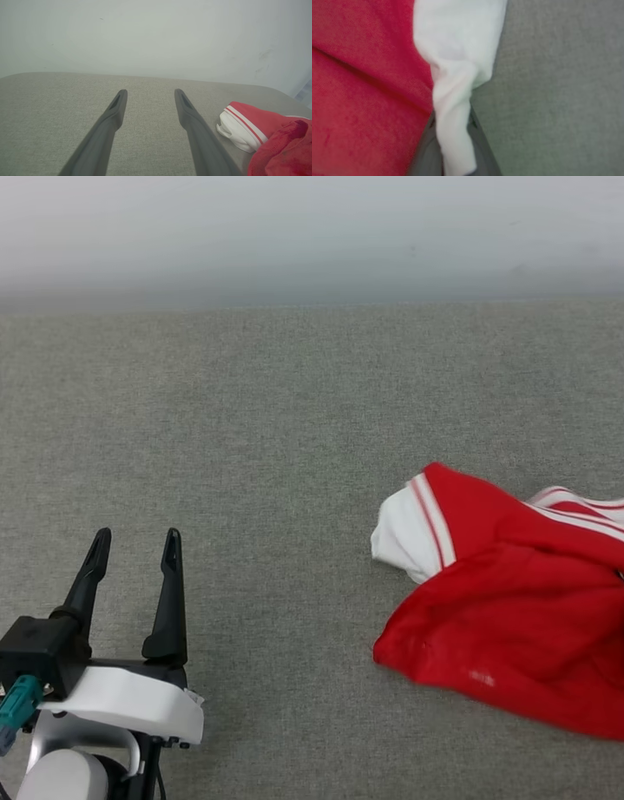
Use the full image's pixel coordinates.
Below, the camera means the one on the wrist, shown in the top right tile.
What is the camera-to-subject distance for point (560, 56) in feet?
0.37

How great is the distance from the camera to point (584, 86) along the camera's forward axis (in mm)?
110

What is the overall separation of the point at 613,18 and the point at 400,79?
0.13 metres

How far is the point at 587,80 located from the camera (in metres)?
0.11

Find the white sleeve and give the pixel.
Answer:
(460,30)

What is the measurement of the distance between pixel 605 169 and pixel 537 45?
0.08 metres

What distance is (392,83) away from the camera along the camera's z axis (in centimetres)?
10.0

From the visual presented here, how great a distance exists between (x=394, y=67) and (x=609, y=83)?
12.1 centimetres

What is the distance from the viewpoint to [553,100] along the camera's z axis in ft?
0.36

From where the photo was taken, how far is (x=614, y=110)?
10.9 cm

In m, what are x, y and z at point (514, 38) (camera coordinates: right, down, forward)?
(0.027, -0.029, 0.113)

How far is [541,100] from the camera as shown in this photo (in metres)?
0.11

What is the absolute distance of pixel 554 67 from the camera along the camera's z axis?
11.1cm

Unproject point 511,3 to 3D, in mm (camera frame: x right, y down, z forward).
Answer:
(26, -51, 115)

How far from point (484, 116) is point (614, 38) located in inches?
3.50
